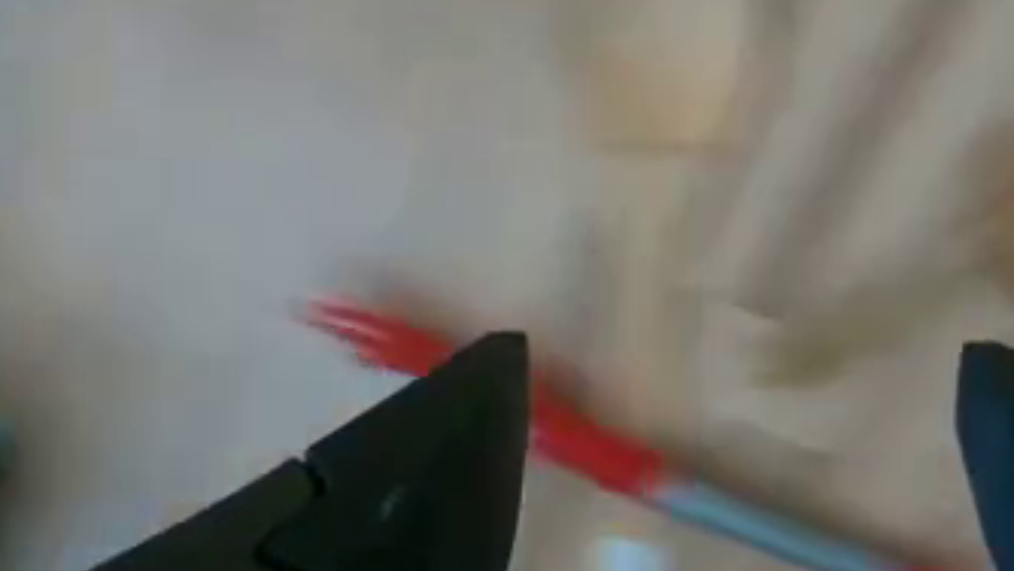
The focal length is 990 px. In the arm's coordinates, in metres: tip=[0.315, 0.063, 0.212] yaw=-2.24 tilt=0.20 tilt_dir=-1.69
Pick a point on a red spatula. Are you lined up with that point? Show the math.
Red spatula: at (678, 508)
Going straight down, the gripper lands at: (576, 128)
Error right in the image ≈ 0.035 m
Error up in the image ≈ -0.142 m
Image right, in the arm's axes = (cos(yaw), sin(yaw)) = (cos(-2.24), sin(-2.24)) = (-0.620, -0.784)
Image up, in the arm's axes = (-sin(yaw), cos(yaw)) = (0.784, -0.620)
Move = error right · image right + error up · image up = 0.035 · (-0.620, -0.784) + (-0.142) · (0.784, -0.620) = (-0.133, 0.061) m
Target = tip + move = (0.315, 0.063) + (-0.133, 0.061) = (0.182, 0.124) m
Distance to move = √((-0.133)² + 0.061²) = 0.146 m
Lined up (within 0.02 m)? 0.146 ≥ 0.02, so no
